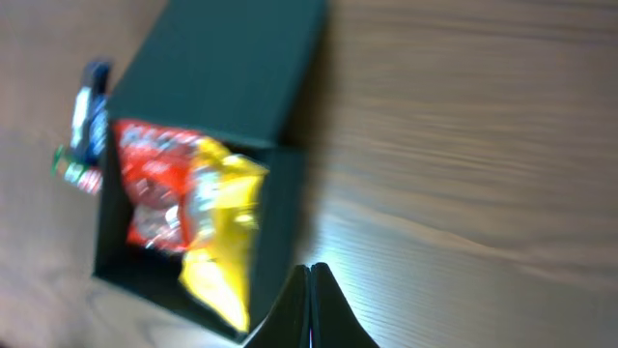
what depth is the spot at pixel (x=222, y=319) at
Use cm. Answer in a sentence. The spot at pixel (x=222, y=319) sits about 32.3 cm away.
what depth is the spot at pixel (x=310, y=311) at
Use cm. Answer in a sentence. The spot at pixel (x=310, y=311) sits about 6.9 cm away.
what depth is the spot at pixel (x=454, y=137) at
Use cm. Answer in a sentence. The spot at pixel (x=454, y=137) sits about 28.0 cm away.
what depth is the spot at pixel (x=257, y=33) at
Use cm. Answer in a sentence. The spot at pixel (x=257, y=33) sits about 31.0 cm away.
